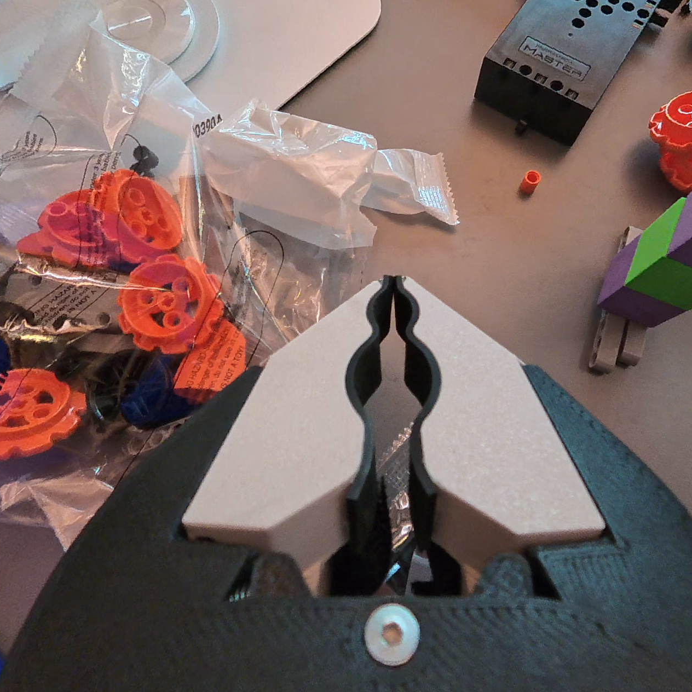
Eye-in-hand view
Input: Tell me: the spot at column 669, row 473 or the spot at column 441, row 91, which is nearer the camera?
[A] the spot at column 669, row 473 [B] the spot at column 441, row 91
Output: A
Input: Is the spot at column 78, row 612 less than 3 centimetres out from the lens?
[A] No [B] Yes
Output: A
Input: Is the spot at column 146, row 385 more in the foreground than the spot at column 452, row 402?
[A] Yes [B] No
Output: B
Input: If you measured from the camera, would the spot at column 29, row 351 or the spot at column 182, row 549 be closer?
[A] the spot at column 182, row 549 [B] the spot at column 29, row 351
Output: A
